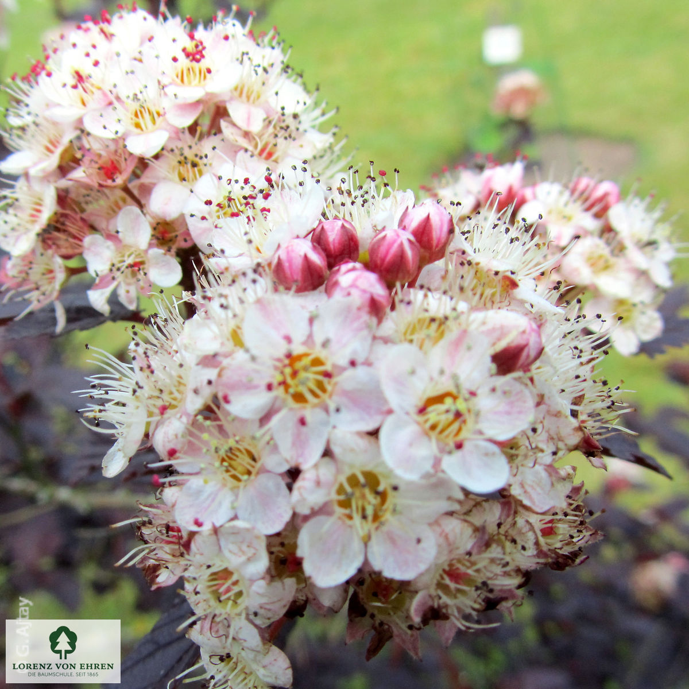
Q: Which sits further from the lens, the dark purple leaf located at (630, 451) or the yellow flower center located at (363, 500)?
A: dark purple leaf
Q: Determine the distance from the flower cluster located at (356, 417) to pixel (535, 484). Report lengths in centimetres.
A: 1.9
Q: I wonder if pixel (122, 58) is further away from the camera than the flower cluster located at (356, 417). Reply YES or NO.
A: YES
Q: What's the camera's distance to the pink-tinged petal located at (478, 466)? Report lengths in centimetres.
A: 8.2
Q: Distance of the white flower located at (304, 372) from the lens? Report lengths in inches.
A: 3.3
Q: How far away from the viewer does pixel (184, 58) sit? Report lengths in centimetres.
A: 11.1
